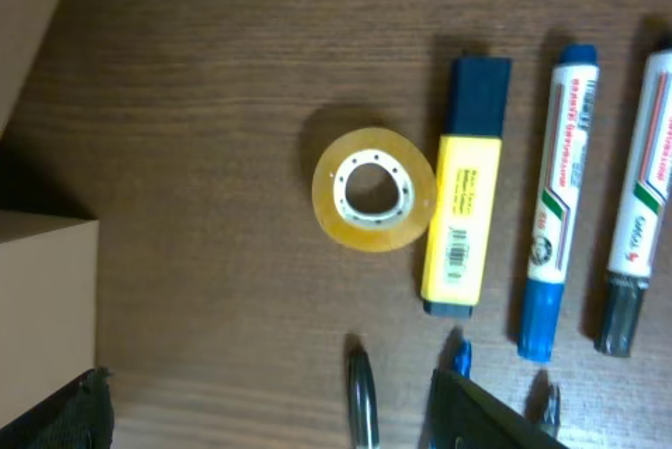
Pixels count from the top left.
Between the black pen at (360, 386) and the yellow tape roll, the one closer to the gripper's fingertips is the yellow tape roll.
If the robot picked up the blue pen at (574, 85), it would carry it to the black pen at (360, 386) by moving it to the left in the frame.
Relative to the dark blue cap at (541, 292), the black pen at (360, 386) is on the left in the image.
